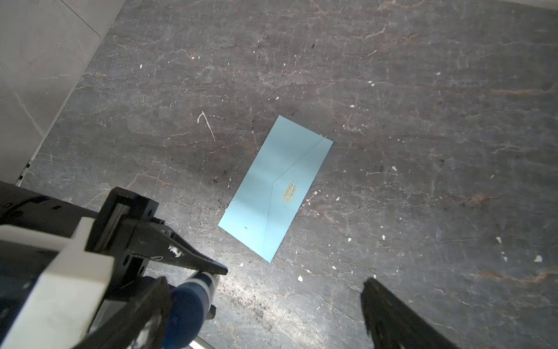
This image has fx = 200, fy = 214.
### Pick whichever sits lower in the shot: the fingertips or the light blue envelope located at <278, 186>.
the fingertips

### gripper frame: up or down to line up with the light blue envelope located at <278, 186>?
down

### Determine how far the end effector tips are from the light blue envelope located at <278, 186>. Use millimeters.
250

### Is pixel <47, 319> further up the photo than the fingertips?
no

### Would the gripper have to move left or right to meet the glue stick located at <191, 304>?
left

